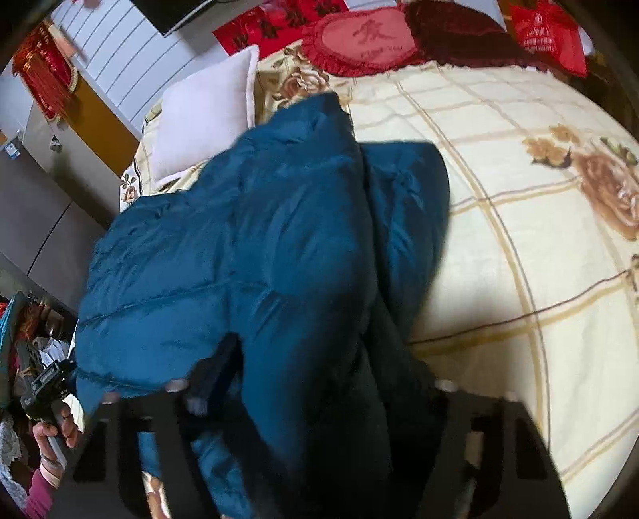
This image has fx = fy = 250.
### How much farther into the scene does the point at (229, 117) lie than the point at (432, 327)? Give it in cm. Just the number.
41.0

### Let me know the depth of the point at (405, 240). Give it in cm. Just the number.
11.4

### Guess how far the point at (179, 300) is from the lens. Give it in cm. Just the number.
13.4

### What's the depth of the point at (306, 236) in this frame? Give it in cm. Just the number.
10.8

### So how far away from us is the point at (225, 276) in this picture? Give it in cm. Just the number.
13.0

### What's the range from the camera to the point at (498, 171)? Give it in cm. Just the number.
14.9

